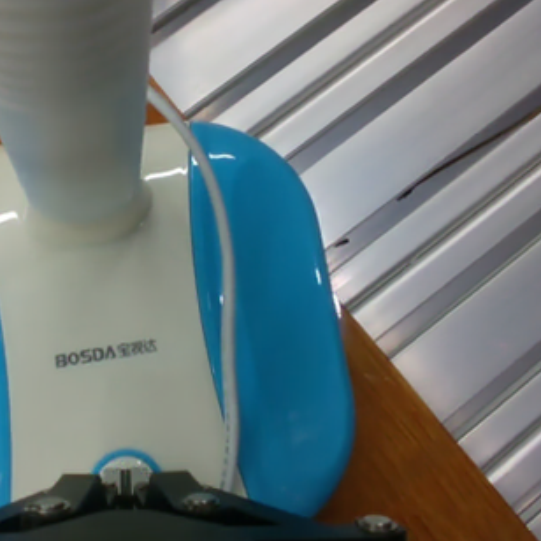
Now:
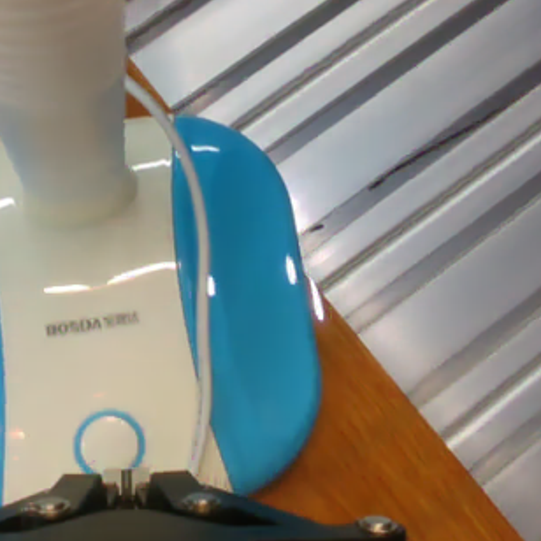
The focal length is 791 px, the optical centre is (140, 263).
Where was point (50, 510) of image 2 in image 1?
on the gripper
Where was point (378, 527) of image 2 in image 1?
on the gripper
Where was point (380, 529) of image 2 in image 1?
on the gripper
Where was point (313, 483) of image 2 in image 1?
out of view
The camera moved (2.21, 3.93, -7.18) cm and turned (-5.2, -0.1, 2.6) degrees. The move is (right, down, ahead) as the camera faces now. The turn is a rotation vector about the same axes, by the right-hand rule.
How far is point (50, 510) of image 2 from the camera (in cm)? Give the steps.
Match in image 1: it moves with the camera, so can't triangulate
Estimated depth: about 13.3 cm
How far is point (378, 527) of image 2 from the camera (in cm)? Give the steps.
Match in image 1: it moves with the camera, so can't triangulate
Estimated depth: about 12.0 cm
